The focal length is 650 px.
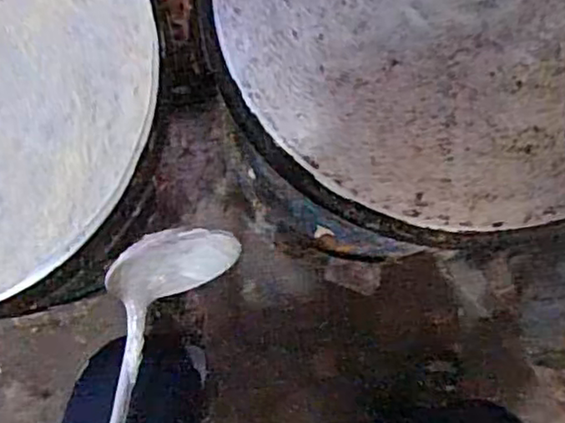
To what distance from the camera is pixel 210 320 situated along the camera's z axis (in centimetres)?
109.4

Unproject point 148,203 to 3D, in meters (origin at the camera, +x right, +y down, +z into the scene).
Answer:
(-0.109, -0.005, 0.510)

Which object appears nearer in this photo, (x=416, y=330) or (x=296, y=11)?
(x=296, y=11)

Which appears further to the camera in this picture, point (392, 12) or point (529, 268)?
point (529, 268)

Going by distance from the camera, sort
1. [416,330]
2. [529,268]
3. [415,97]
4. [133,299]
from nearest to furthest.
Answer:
[133,299] → [415,97] → [529,268] → [416,330]

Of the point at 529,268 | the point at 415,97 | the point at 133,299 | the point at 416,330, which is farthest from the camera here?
the point at 416,330

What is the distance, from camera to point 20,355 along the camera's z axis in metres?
1.11

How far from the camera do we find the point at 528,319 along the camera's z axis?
0.88 m

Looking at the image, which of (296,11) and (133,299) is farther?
(296,11)

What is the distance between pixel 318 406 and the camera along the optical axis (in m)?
1.11

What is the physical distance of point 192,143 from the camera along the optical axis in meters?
1.17

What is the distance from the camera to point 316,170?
496mm

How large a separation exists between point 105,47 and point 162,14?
66.9 centimetres

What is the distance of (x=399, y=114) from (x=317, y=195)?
0.09 m

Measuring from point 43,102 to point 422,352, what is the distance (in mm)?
851

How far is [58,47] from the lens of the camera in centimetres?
49.1

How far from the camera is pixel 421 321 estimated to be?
3.789 feet

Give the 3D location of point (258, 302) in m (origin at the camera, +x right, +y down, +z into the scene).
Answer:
(-0.045, 0.162, 1.131)

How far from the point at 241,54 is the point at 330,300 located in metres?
0.72

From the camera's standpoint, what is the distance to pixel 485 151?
506 mm

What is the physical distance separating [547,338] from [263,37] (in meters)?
0.56

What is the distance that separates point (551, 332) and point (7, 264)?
667 mm

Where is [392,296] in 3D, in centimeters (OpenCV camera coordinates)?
(19.1, 15.4, 116.3)
